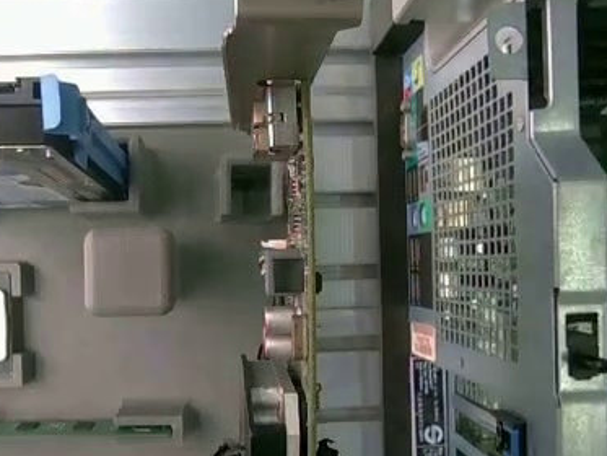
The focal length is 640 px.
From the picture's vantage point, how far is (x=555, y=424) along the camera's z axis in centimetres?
19.4

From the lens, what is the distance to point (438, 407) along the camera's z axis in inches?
13.47

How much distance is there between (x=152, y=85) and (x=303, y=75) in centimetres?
22.9

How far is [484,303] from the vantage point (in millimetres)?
250

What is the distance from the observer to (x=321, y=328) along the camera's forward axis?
35.8 cm

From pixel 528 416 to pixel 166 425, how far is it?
0.600 feet

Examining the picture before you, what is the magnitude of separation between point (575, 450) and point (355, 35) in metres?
0.253

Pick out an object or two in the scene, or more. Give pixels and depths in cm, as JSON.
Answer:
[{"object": "gpu", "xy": [274, 409], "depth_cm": 13.6}, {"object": "silvery end bracket", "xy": [282, 2], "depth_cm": 12.5}]

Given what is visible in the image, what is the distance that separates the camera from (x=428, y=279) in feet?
1.030

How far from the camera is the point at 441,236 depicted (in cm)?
29.7

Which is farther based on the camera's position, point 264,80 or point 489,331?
point 489,331

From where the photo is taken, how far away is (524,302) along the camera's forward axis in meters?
0.216

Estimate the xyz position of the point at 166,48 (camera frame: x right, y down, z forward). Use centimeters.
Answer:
(-7.6, -9.9, 35.7)

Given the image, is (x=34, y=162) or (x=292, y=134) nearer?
(x=292, y=134)

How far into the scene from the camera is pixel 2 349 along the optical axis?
31.4cm

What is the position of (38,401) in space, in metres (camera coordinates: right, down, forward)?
(-0.144, 0.094, 0.330)

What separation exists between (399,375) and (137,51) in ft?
0.745
